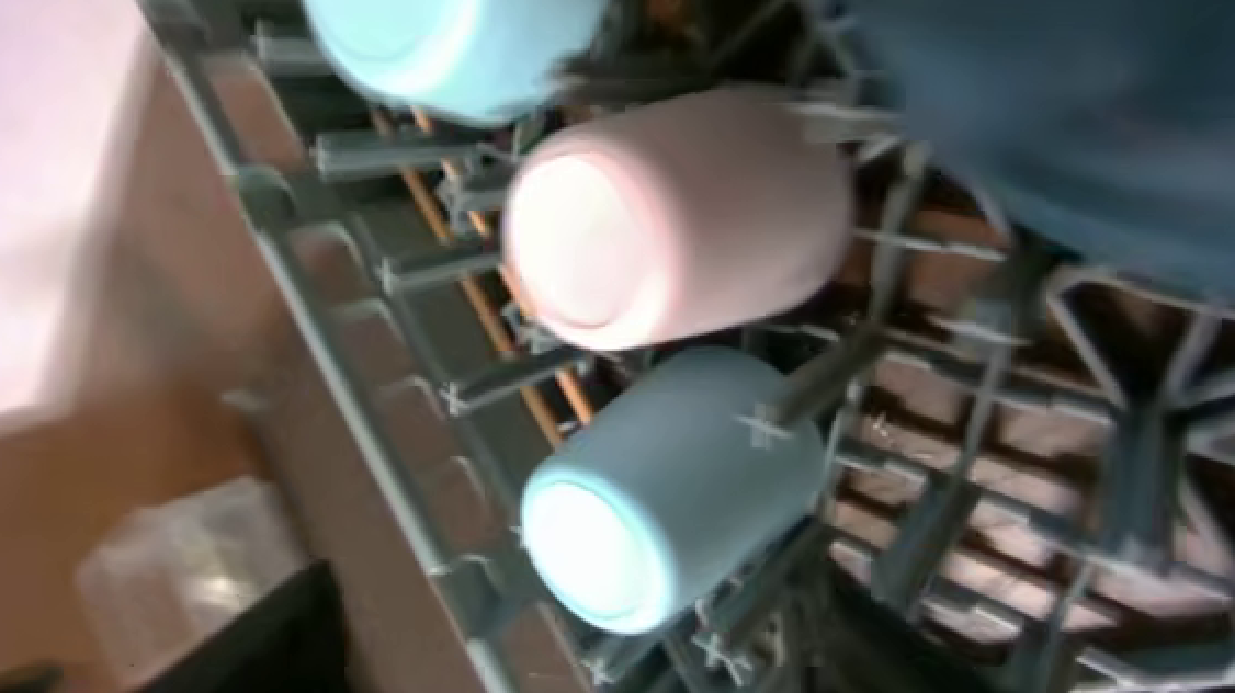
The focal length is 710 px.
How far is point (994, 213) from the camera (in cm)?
19.4
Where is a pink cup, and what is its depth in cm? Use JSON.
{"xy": [678, 213], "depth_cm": 16.4}
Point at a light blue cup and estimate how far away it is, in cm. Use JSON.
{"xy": [446, 38], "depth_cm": 21.0}
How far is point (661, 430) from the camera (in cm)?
21.0
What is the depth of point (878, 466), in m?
0.234
